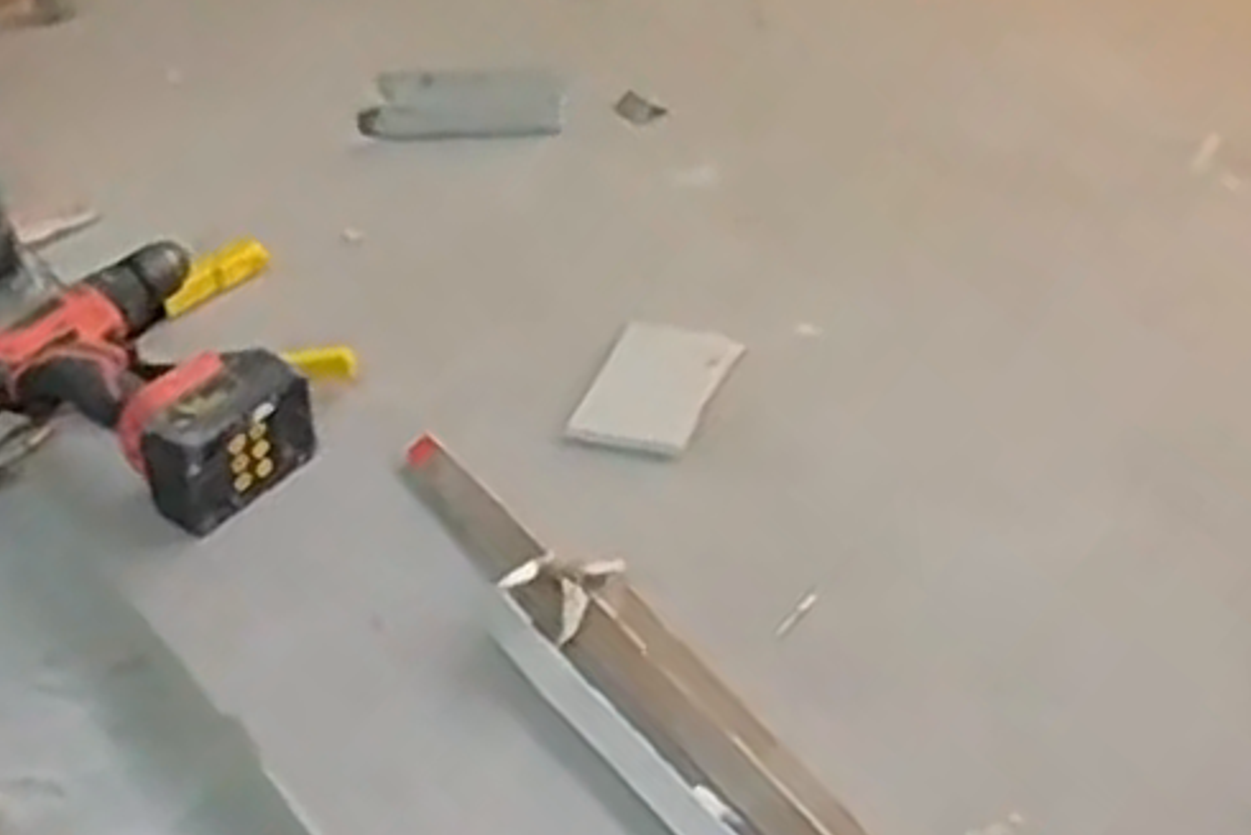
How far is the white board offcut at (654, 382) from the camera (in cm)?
115.1
